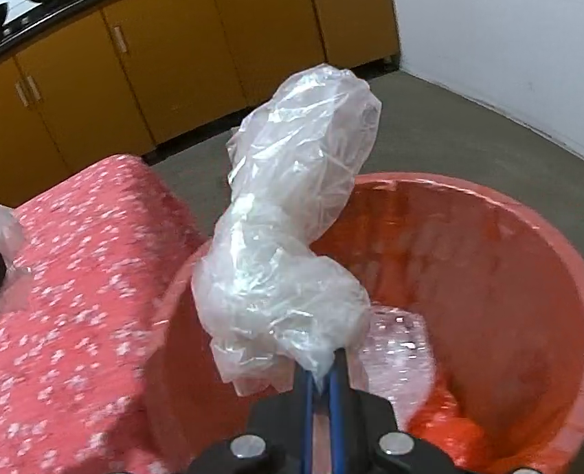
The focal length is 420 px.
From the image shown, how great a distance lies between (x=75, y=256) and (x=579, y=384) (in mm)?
405

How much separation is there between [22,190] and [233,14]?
112.9 centimetres

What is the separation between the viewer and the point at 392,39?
1.749 metres

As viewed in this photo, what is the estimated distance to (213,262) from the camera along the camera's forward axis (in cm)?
13.0

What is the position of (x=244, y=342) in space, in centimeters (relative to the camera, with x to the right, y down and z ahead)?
(-1.4, 3.1, 12.1)

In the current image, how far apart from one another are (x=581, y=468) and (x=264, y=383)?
2.180 feet

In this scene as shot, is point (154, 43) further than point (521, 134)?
Yes

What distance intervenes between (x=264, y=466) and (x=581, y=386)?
0.169 m

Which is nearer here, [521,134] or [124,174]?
[124,174]

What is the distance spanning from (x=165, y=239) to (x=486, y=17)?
1.312 m

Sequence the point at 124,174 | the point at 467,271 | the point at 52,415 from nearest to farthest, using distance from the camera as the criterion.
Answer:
the point at 52,415 < the point at 467,271 < the point at 124,174

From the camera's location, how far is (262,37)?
1.571 m

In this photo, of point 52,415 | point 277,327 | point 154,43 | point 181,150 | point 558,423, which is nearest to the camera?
point 277,327

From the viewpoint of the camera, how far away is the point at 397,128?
4.721 ft

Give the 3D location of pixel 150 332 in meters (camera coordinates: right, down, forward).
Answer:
(-0.099, 0.065, 0.276)

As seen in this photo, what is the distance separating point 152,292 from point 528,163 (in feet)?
3.831

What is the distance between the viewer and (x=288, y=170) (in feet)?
0.441

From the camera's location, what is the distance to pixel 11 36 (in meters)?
1.227

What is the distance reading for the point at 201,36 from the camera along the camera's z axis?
1489 millimetres

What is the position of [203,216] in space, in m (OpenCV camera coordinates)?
(-0.280, -0.068, 1.320)

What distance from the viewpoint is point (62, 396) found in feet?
0.783

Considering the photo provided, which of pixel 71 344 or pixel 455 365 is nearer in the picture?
pixel 71 344

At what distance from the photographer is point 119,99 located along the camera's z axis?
1.510 metres
